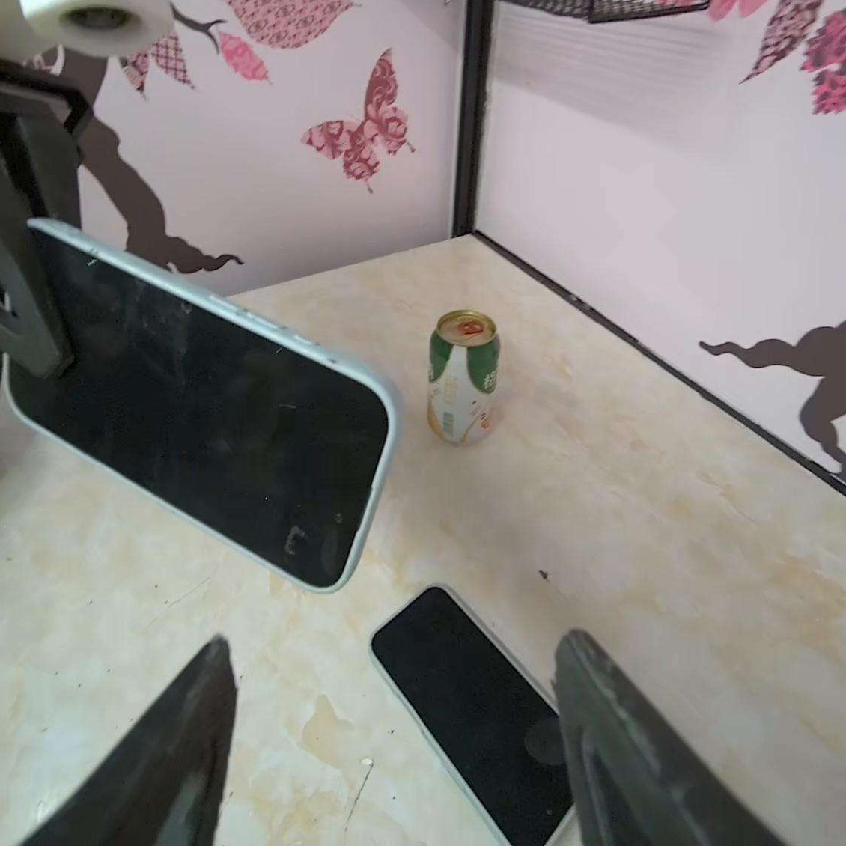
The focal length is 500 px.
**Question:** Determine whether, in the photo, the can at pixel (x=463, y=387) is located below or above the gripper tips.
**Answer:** The can at pixel (x=463, y=387) appears above the gripper tips in the photo.

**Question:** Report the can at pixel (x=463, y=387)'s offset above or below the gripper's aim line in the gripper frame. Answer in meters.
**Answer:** The up/down offset of the can at pixel (x=463, y=387) from the tool axis, in the gripper's own frame, is 0.121 metres down.

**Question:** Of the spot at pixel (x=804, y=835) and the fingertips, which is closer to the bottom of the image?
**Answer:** The spot at pixel (x=804, y=835) is nearer the bottom of the image than the fingertips.

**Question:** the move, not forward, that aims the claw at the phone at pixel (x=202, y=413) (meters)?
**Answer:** 0.065 metres to the left and 0.005 metres up to line up with the phone at pixel (x=202, y=413).

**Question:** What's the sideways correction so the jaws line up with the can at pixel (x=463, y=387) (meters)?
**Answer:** For the can at pixel (x=463, y=387): 0.057 metres to the right.

